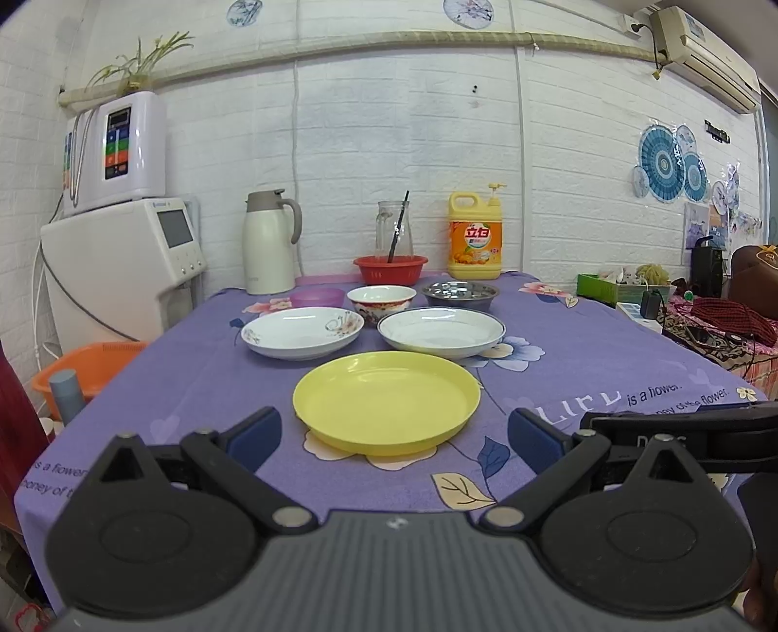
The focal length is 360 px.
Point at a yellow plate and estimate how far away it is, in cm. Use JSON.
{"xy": [386, 400], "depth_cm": 35.7}
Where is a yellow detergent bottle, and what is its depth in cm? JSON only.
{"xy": [474, 238], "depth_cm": 90.9}
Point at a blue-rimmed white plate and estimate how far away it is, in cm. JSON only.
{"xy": [442, 333], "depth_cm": 52.8}
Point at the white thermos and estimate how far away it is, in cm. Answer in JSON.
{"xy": [268, 243], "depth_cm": 80.8}
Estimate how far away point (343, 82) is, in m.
0.832
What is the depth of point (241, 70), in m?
0.764
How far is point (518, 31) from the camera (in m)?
0.816
